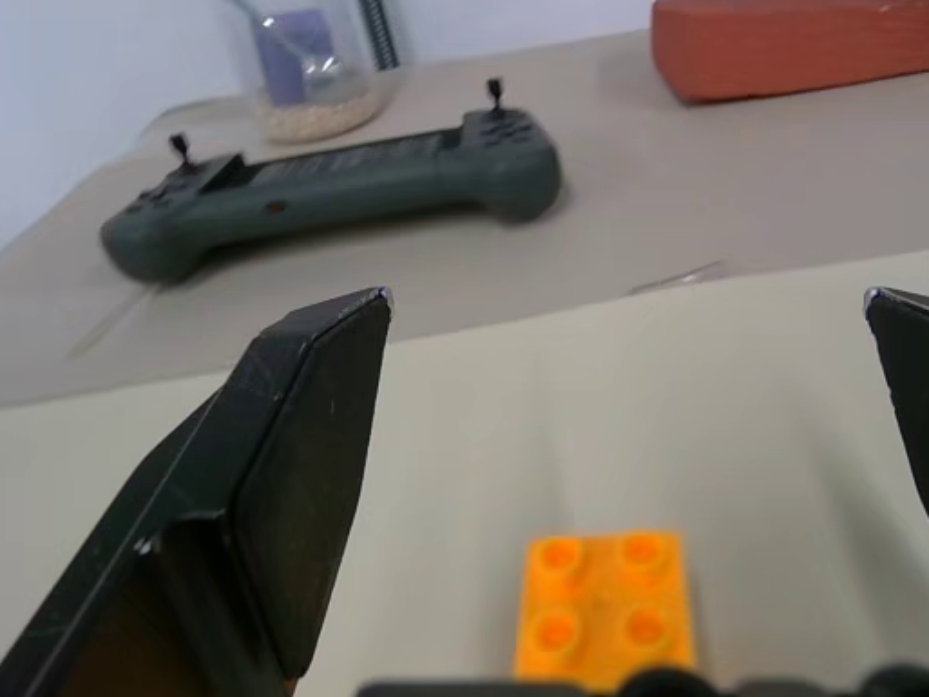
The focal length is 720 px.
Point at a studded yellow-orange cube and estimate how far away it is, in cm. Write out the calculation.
Location: (603, 618)
Edges: (521, 618), (689, 609)
Size in the image = sqrt((689 - 521)**2 + (618 - 609)**2) = 168 px
Real size ~ 3.2 cm
Distance from the camera = focal length * real size / size in the image = 720 * 3.2 / 168 = 13.7 cm
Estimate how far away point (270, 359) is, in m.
0.074
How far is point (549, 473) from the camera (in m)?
0.209
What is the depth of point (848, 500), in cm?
18.3
